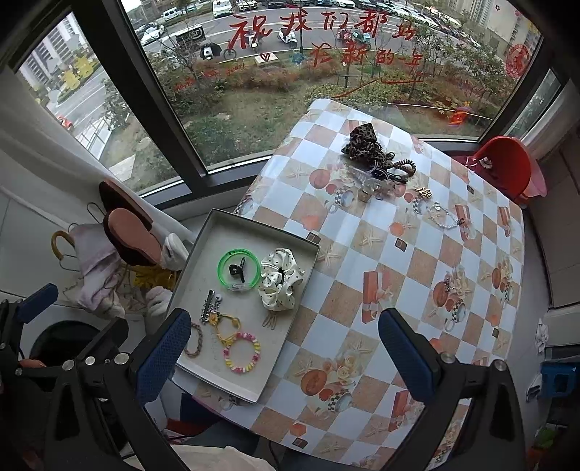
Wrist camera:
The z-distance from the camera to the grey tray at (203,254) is 40.9 centimetres.
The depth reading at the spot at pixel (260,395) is 31.1 centimetres.
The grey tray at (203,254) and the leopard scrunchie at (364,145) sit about 40.7 centimetres from each other.
